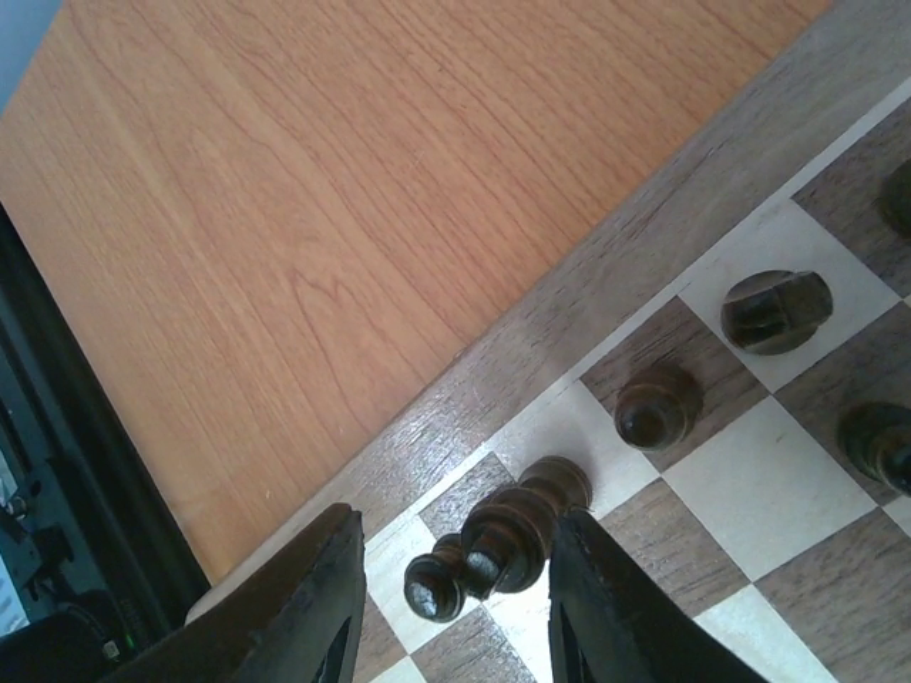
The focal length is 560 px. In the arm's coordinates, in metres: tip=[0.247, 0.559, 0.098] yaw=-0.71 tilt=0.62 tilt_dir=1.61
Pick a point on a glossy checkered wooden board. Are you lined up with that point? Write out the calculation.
Glossy checkered wooden board: pixel (776, 547)
Spot straight below the gripper: (476, 527)
Offset right in the picture ~ 0.051 m
Offset up in the picture ~ -0.012 m
Picture right, in the arm's axes = (cos(yaw), sin(yaw)) = (cos(-0.71), sin(-0.71)) = (0.758, -0.652)
Picture up, in the arm's axes = (-sin(yaw), cos(yaw)) = (0.652, 0.758)
Move = offset right * picture right + offset up * picture up = 0.051 * (0.758, -0.652) + (-0.012) * (0.652, 0.758) = (0.031, -0.042) m
Goal = tip + move = (0.247, 0.559) + (0.031, -0.042) = (0.278, 0.517) m
Length of the move = sqrt(0.031**2 + (-0.042)**2) = 0.052 m
Lined up (within 0.02 m)? 0.052 >= 0.02, so no
